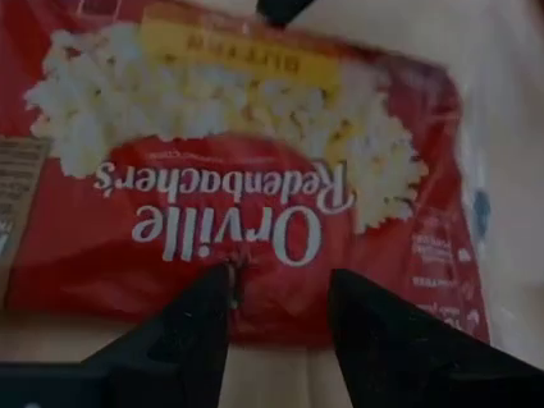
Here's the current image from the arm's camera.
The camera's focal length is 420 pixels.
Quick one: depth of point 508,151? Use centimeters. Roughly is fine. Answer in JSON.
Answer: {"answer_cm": 18}
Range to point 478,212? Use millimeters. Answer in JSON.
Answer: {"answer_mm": 156}
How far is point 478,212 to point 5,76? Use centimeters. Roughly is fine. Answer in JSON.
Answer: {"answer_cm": 16}
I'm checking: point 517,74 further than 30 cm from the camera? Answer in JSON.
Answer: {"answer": false}
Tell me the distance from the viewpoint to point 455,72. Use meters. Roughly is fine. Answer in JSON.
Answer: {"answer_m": 0.19}
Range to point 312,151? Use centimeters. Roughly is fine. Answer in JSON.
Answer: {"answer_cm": 13}
